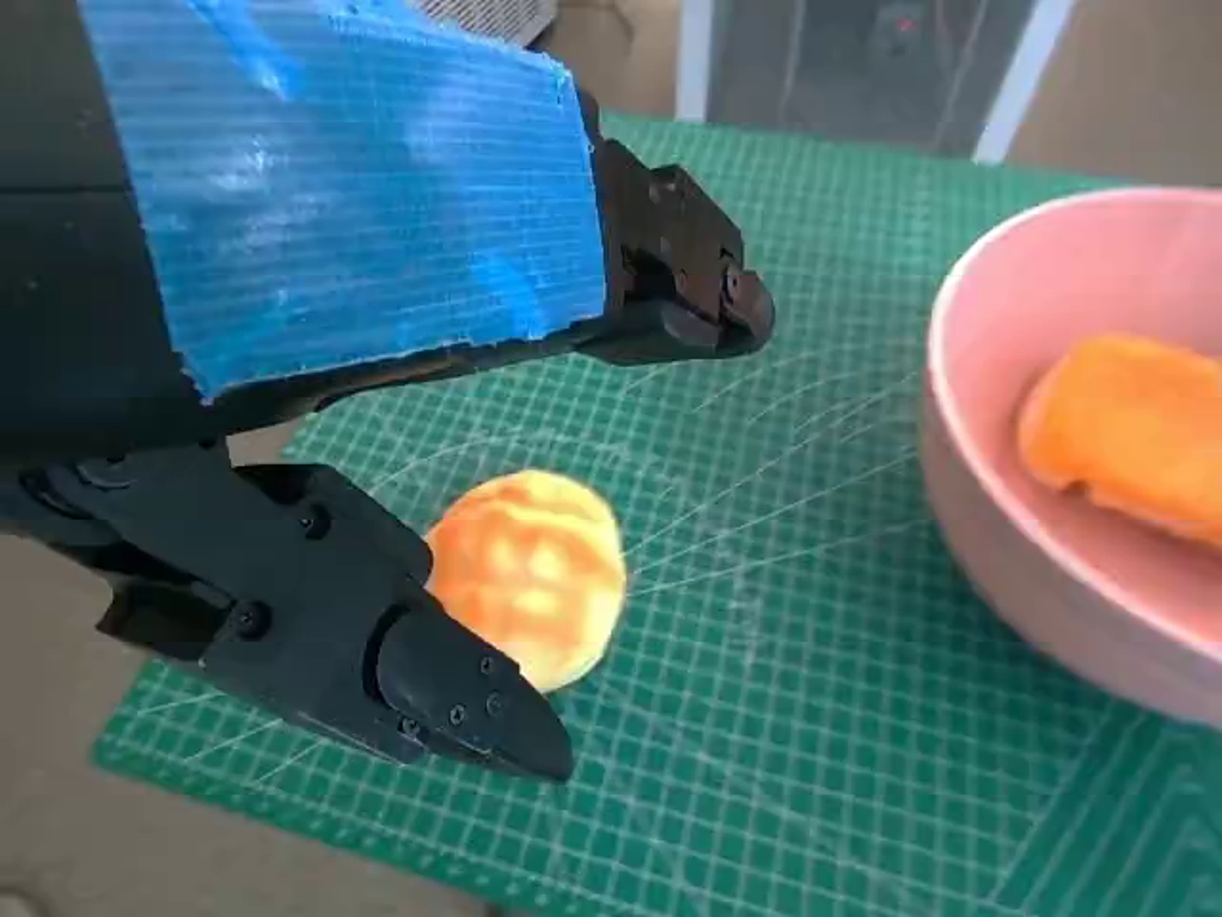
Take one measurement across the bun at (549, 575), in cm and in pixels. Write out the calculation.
True size ≈ 7.1 cm
Opposite edges: (459, 499), (614, 630)
Size in the image = √((614 - 459)² + (630 - 499)²) = 203 px
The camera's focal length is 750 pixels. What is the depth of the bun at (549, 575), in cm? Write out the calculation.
Depth = focal length × true size / size in the image = 750 × 7.1 / 203 = 26.2 cm
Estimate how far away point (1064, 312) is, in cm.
29.2
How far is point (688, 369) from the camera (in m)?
0.351
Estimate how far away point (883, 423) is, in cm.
33.1
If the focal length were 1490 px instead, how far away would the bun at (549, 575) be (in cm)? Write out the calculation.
Depth = focal length × true size / size in the image = 1490 × 7.1 / 203 = 52.1 cm
